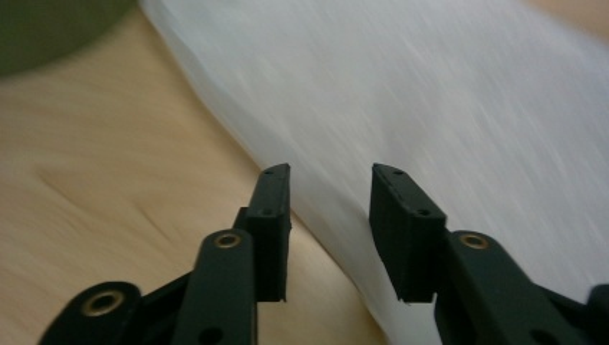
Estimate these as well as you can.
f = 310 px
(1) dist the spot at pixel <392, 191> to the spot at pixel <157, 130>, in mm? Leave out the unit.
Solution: 129
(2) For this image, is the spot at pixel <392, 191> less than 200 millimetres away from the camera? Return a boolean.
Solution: True
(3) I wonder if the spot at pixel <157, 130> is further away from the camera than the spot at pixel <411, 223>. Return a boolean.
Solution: True
